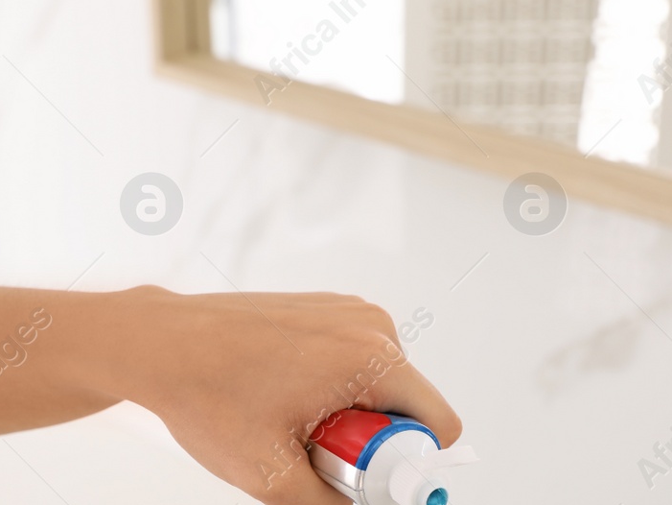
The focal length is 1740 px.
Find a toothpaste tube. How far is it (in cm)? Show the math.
Pixel: (382, 460)
Endpoints: (310, 444), (475, 460)
Apparent size = sqrt((475 - 310)**2 + (460 - 444)**2) = 166 px
True size ~ 5.6 cm
Depth = focal length * true size / apparent size = 1740 * 5.6 / 166 = 58.7 cm
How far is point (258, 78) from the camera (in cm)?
98.0
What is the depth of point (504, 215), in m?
0.876
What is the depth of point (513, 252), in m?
0.880
